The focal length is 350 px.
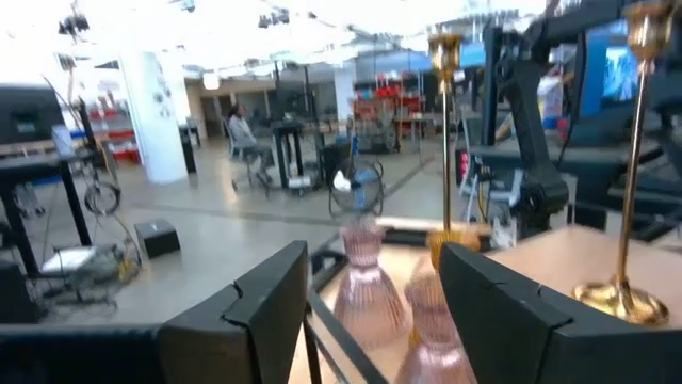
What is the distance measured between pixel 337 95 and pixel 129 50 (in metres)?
2.55

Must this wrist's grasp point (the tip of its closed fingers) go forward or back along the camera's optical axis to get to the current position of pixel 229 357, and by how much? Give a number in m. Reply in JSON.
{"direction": "back", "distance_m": 0.059}

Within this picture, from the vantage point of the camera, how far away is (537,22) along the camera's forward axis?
2.161 ft

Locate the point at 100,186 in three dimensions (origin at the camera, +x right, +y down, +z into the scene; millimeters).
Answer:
(-2204, -80, 3092)

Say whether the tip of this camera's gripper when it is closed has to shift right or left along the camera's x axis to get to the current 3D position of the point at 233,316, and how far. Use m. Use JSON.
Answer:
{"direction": "left", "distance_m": 0.030}

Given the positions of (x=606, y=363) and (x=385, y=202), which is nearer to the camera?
(x=606, y=363)

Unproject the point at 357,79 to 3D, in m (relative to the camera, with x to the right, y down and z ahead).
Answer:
(0.183, -1.579, 4.715)

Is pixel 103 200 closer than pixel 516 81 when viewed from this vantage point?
No

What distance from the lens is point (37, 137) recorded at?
6.973ft

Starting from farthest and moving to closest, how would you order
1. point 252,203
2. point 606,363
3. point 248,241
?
point 252,203, point 248,241, point 606,363

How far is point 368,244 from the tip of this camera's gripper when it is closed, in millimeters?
180

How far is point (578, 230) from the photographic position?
44.2 centimetres

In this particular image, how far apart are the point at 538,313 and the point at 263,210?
3457mm

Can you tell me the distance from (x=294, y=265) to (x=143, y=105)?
495.2cm

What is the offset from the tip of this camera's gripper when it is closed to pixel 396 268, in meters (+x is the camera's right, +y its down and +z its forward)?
(0.080, 0.105, 0.477)

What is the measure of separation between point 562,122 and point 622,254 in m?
0.94

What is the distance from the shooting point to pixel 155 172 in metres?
4.47

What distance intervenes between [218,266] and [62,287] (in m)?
1.15

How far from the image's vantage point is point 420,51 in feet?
15.21

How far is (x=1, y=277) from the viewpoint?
1.90 meters

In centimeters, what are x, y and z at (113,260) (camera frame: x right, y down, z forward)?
(-187.5, 53.5, 277.6)

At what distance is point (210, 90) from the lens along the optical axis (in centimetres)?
483.0

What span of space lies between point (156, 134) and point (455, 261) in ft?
16.34

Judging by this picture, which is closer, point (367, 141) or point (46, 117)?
point (46, 117)

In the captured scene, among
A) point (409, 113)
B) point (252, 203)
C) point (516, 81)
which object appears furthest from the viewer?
point (409, 113)

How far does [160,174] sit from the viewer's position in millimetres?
4493

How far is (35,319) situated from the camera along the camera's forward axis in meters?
2.05
